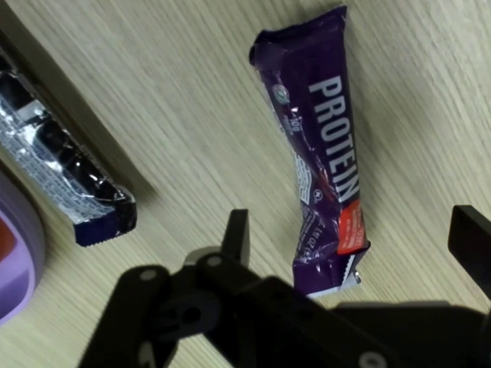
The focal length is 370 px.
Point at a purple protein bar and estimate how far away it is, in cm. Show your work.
Pixel: (327, 143)
Edges: (297, 25), (323, 295)
Span in the image = √((323 − 297)² + (295 − 25)²) = 271 px
Actual span ≈ 13.4 cm
Distance from the camera = focal length × actual span ÷ span in the image = 370 × 13.4 ÷ 271 = 18.3 cm
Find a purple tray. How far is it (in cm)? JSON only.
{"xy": [31, 251], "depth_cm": 21.6}
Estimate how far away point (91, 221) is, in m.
0.217
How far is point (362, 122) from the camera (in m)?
0.192
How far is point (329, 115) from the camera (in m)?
0.164
